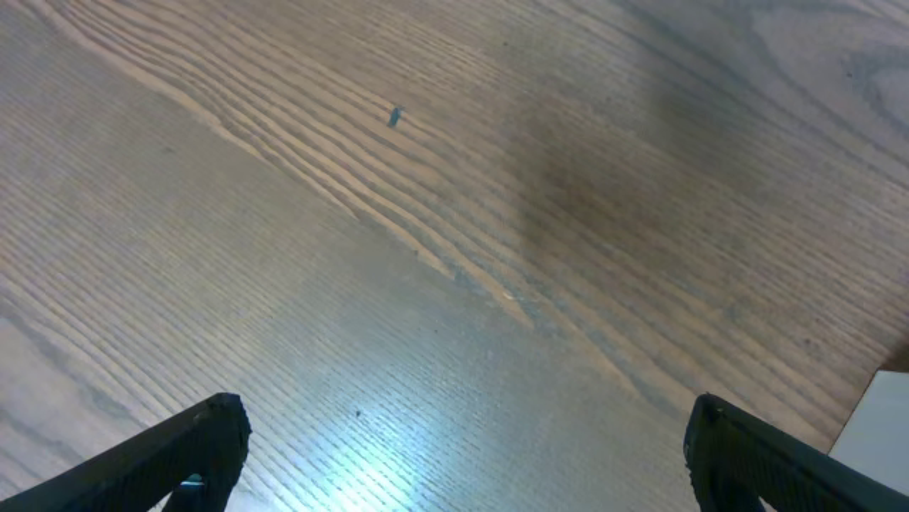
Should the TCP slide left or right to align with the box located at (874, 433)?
It's right for the box located at (874, 433).

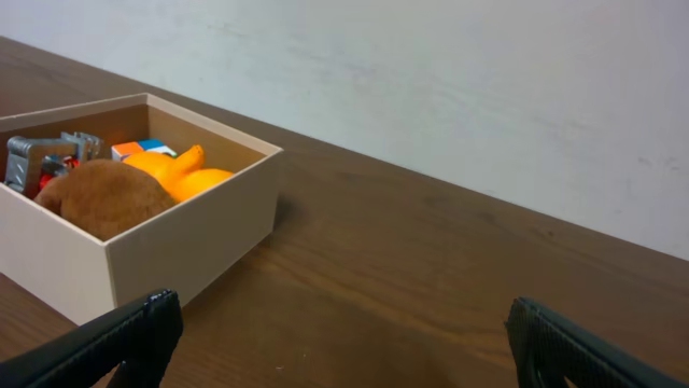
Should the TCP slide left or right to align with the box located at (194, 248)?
It's left for the box located at (194, 248).

